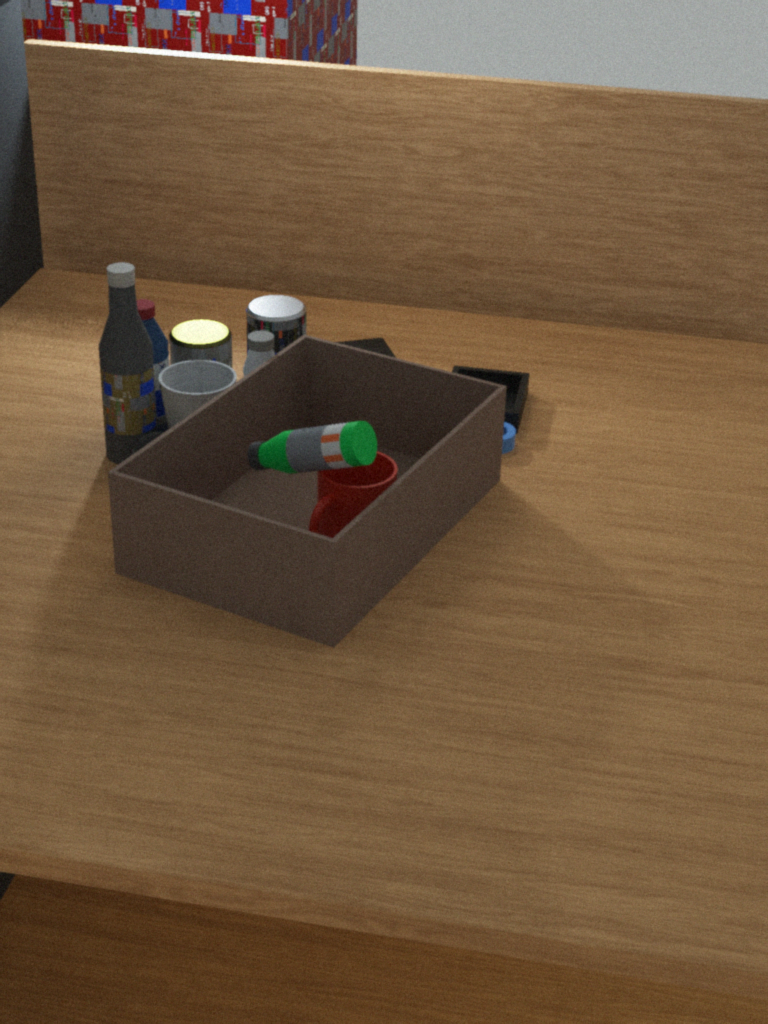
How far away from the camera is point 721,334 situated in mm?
2287

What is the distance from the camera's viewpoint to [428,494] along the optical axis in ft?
5.61

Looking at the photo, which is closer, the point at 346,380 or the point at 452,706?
the point at 452,706

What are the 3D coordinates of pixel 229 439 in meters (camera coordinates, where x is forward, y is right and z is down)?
(1.827, -0.171, -0.080)

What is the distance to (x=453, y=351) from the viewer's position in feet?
7.15

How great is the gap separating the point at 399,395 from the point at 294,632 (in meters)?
0.39

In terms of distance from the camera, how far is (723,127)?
7.033ft

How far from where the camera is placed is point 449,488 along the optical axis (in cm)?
175.6

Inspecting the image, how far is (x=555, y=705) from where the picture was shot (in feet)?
5.01

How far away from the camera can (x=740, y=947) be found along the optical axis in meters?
1.27

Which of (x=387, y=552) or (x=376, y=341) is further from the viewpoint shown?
(x=376, y=341)

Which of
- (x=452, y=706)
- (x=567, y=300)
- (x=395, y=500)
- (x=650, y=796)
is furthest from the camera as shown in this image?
(x=567, y=300)

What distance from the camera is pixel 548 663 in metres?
1.58

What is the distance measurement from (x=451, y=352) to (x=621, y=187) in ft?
1.06

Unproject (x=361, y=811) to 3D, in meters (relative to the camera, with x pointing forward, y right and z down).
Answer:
(1.396, -0.019, 0.253)

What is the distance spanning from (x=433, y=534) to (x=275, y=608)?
22.1 centimetres

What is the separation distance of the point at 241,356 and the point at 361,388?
289 mm
